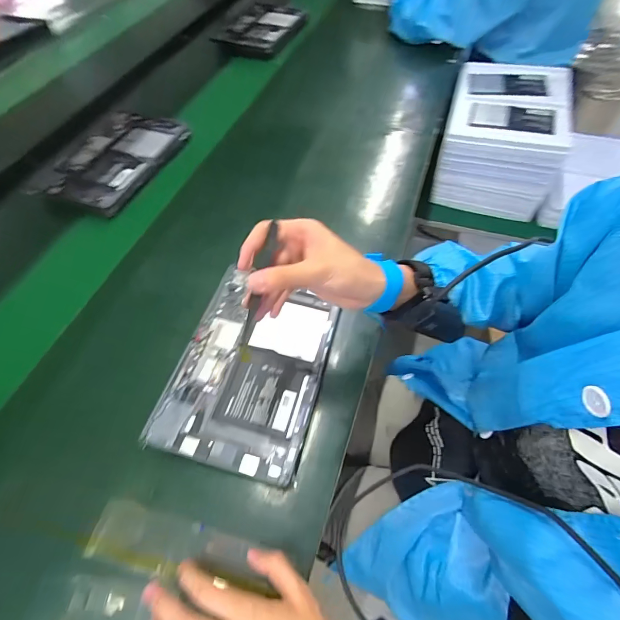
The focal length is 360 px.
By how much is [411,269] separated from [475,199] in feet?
2.160

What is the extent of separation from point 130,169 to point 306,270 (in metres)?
0.487

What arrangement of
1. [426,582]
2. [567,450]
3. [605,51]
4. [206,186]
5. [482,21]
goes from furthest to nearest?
[605,51], [482,21], [206,186], [426,582], [567,450]

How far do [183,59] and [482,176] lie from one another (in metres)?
0.851

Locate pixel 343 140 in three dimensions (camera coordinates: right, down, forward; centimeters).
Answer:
(6.7, -33.4, 71.9)

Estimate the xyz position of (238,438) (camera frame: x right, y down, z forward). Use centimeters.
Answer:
(-7.7, 13.9, 39.2)

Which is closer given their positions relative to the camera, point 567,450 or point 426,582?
point 567,450

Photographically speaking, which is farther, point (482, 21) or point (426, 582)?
point (482, 21)

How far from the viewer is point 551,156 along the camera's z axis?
746 millimetres

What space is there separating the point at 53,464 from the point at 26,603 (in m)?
0.117

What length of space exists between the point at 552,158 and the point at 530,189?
8.2cm

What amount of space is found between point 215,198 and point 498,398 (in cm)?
51.4

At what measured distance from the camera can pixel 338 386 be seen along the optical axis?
1.945ft

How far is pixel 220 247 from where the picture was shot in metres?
0.579

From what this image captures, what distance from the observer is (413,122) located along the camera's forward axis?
0.739 metres

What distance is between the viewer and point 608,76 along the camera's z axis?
4.376 feet

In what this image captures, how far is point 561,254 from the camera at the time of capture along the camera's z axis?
0.368 meters

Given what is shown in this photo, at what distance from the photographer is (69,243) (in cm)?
55.3

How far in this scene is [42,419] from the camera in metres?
0.410

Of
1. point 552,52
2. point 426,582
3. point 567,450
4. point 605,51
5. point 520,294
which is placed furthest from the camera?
point 605,51

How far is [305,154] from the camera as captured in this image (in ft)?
2.317

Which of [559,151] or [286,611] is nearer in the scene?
[286,611]

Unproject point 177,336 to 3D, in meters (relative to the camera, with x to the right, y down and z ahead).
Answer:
(-0.183, 0.036, 0.502)
